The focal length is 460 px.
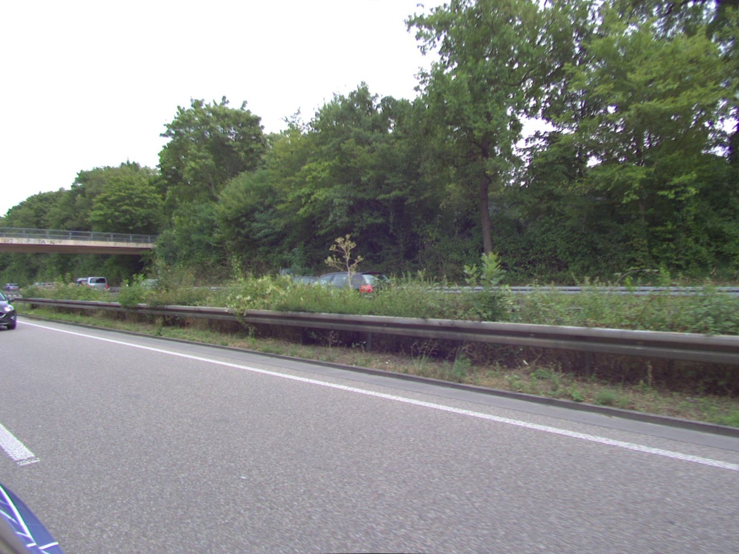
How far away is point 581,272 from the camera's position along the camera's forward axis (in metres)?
22.5

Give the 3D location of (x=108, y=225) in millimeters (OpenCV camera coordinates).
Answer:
(-34268, -6497, 61144)

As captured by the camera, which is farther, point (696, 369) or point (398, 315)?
point (398, 315)

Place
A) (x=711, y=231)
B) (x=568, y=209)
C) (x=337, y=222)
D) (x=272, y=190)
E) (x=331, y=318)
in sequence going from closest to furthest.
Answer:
(x=331, y=318) → (x=711, y=231) → (x=568, y=209) → (x=337, y=222) → (x=272, y=190)

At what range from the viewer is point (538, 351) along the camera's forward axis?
6815mm

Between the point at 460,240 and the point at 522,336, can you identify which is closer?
the point at 522,336

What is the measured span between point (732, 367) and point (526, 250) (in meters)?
20.4

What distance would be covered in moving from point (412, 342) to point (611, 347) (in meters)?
3.44

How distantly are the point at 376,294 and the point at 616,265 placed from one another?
16.5 meters

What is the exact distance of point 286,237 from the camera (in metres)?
42.1

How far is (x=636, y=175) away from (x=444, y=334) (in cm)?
1481

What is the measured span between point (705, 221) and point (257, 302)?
1920 cm

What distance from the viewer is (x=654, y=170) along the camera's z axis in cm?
1844

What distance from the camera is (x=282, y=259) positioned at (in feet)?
128

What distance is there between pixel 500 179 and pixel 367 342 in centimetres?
1854

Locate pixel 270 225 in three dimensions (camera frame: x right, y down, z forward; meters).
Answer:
(-8.34, -4.27, 39.20)

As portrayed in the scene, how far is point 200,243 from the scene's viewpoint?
4878 cm

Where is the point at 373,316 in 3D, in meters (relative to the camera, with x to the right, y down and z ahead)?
(0.08, 0.67, 8.13)

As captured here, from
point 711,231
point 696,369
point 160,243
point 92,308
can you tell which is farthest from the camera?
point 160,243

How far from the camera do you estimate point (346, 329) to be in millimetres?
8699

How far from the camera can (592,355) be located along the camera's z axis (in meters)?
6.05

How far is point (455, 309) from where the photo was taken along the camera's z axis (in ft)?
25.2
